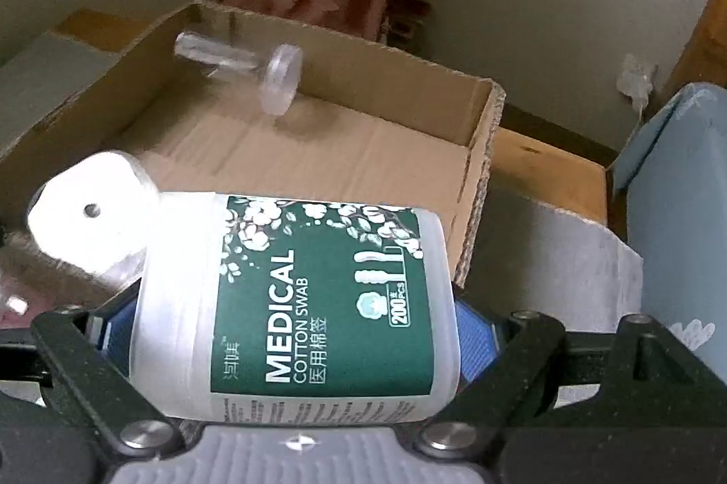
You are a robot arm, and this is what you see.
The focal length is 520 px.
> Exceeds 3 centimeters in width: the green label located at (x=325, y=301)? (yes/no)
yes
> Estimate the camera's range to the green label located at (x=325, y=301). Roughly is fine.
11 centimeters
